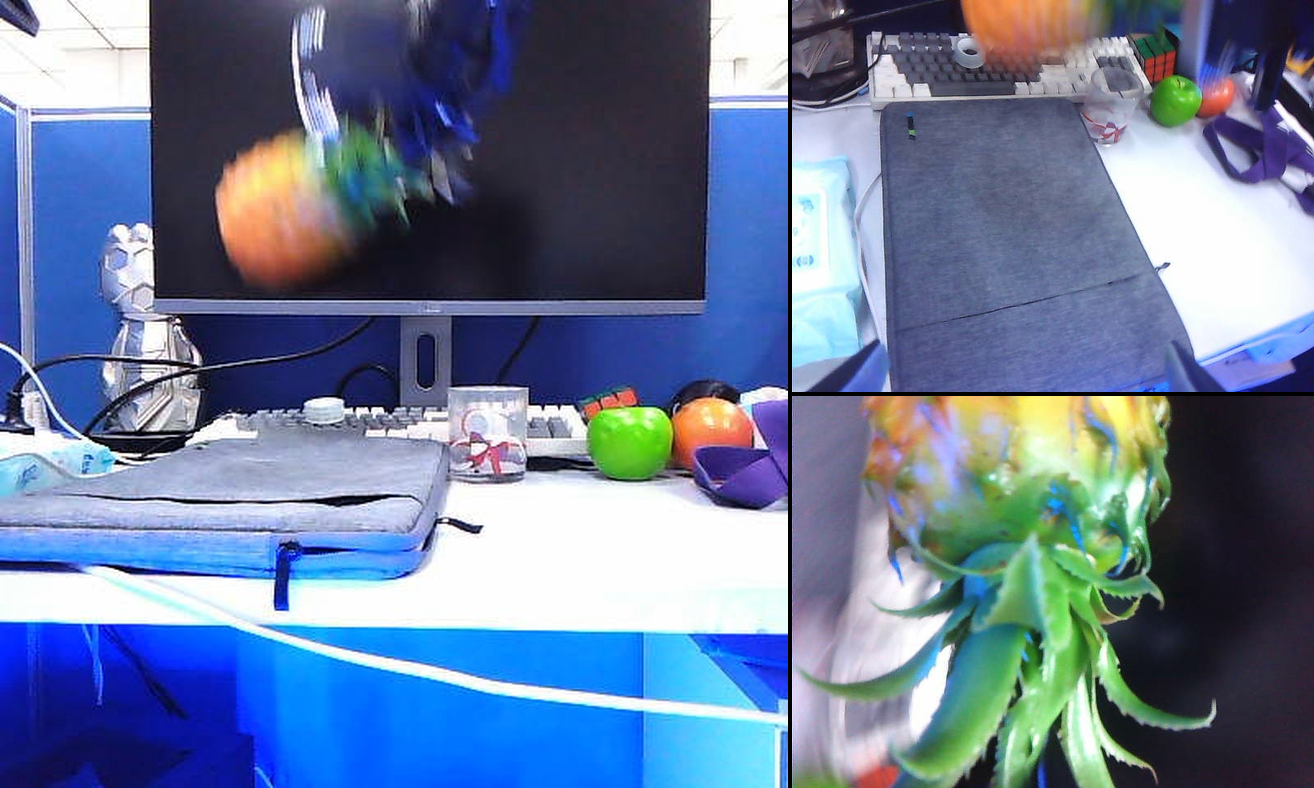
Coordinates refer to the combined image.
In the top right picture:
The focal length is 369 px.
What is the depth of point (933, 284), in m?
0.355
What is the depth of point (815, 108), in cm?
49.1
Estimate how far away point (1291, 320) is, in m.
0.450
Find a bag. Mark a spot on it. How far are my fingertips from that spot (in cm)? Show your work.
Where the fingertips would meet: at (1023, 345), depth ≈ 9.5 cm
Bag: at (1013, 246), depth ≈ 40.3 cm
Forward = object depth − fingertip depth = 40.3 − 9.5 = 30.8 cm
Right of the fingertips ≈ -4.2 cm
Down from the fingertips ≈ 1.6 cm
Straight-line distance = √(forward² + right² + down²) = √(30.8² + (-4.2)² + 1.6²) = 31.1 cm
